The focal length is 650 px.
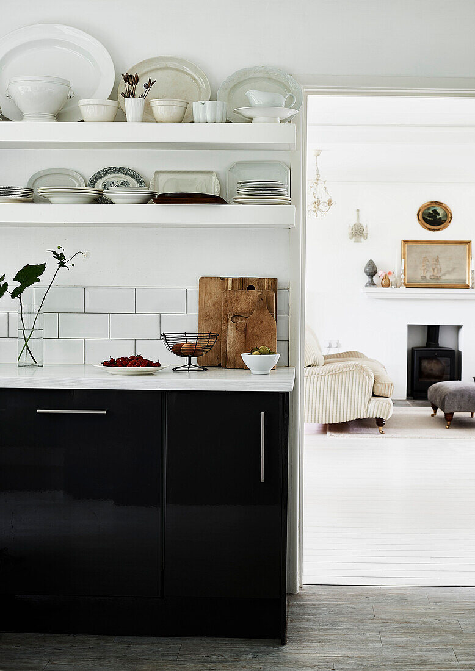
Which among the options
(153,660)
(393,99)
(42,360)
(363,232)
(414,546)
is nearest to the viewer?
(153,660)

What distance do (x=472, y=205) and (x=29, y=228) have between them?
7.12 m

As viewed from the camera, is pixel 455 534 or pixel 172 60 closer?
pixel 172 60

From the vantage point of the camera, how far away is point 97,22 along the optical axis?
9.18 ft

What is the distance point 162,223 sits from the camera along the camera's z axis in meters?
2.63

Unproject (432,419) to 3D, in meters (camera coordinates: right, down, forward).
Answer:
(2.17, 0.93, 7.20)

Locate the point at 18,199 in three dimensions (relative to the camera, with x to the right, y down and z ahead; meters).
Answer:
(-0.90, -0.55, 2.64)

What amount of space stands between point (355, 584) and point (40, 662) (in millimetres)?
1406

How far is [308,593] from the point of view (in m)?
2.83

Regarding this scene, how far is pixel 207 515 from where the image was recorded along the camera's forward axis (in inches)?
92.7

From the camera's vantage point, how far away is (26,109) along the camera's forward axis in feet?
8.61

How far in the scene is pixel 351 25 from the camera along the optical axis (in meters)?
2.78

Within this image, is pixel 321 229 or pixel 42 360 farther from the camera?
pixel 321 229

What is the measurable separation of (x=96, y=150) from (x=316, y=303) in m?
6.12

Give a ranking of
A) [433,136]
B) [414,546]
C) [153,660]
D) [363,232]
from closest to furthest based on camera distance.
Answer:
[153,660], [414,546], [433,136], [363,232]

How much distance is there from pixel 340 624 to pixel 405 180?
7011 mm

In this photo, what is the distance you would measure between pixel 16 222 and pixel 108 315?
0.55 m

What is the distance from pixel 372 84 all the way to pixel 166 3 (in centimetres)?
95

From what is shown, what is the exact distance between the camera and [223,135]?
2.59 meters

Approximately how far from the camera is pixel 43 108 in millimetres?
2617

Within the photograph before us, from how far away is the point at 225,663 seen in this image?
2.24 m

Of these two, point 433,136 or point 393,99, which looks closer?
point 393,99

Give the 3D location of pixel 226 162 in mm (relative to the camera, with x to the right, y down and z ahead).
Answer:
(-47, -759, 2836)
